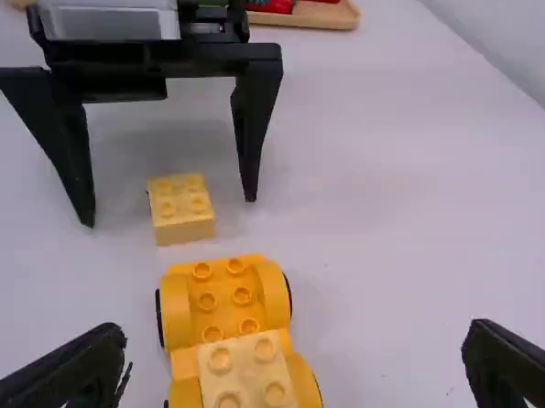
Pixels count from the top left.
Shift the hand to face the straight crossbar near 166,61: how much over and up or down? 63 mm to the left / 62 mm up
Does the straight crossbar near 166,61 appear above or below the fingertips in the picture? above
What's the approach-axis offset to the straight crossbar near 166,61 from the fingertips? about 115 mm
